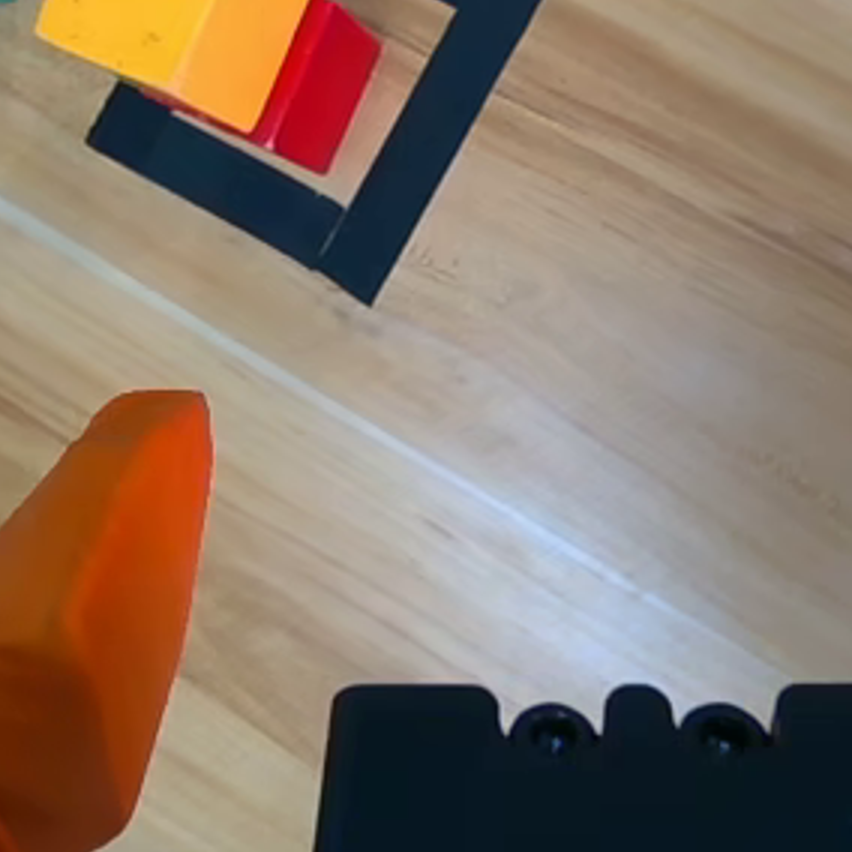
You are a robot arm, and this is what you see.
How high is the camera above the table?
~309 mm.
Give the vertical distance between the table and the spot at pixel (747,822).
~233 mm.
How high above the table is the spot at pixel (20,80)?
~0 mm.
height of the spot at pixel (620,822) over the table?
~235 mm.
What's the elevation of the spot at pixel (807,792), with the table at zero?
~231 mm.
